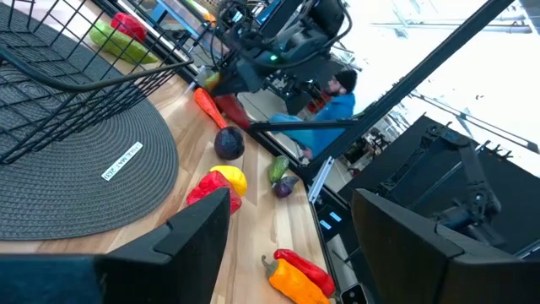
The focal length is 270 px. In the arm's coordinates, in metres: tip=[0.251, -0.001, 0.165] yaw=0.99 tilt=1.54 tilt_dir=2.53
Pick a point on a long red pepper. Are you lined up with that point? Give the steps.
Long red pepper: at (314, 273)
Spot straight below the gripper: below the image
Error right in the image ≈ 0.218 m
Error up in the image ≈ 0.221 m
Image right, in the arm's axes = (cos(yaw), sin(yaw)) = (cos(0.99), sin(0.99)) = (0.549, 0.836)
Image up, in the arm's axes = (-sin(yaw), cos(yaw)) = (-0.836, 0.549)
Move = error right × image right + error up × image up = 0.218 × (0.549, 0.836) + 0.221 × (-0.836, 0.549) = (-0.065, 0.304) m
New position = tip + move = (0.251, -0.001) + (-0.065, 0.304) = (0.186, 0.303) m
Length of the move = √((-0.065)² + 0.304²) = 0.311 m
Lined up (within 0.02 m)? 0.311 ≥ 0.02, so no
